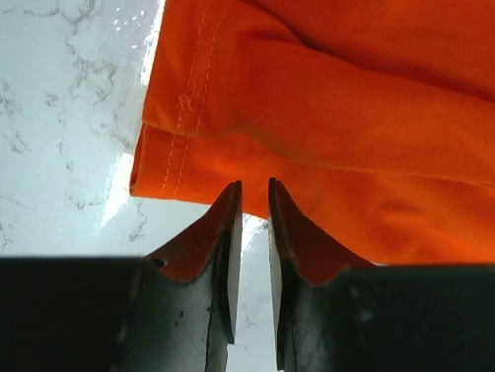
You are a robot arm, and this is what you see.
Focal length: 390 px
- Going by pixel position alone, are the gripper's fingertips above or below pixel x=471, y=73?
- below
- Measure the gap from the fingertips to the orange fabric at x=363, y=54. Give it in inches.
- 2.5 in
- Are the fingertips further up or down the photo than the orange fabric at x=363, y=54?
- down
